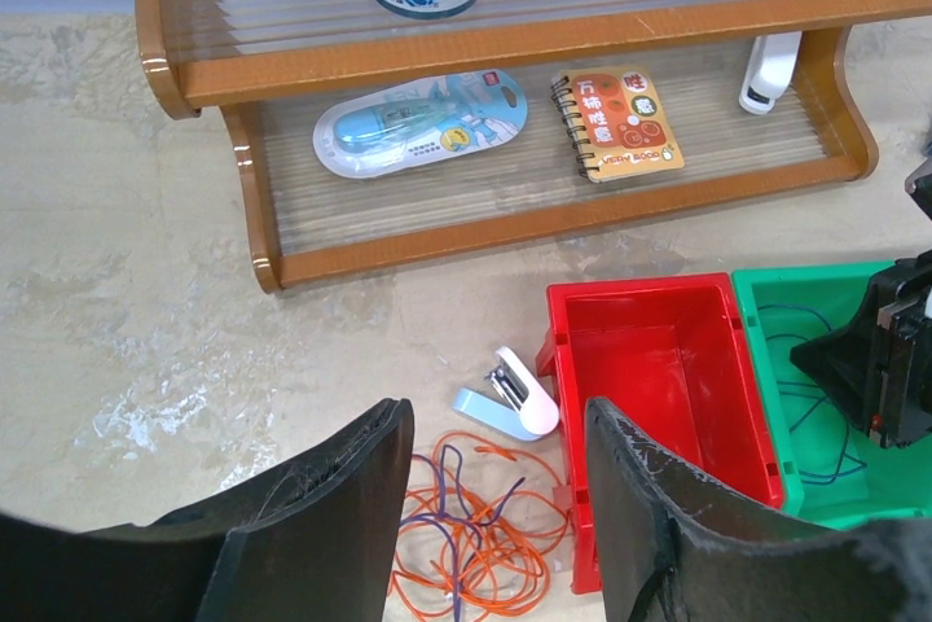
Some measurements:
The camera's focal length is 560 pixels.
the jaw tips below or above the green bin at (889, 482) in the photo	above
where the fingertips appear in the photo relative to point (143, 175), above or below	below
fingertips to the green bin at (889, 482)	36.1 centimetres
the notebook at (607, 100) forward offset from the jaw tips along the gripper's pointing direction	35.1 centimetres
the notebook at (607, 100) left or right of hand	right
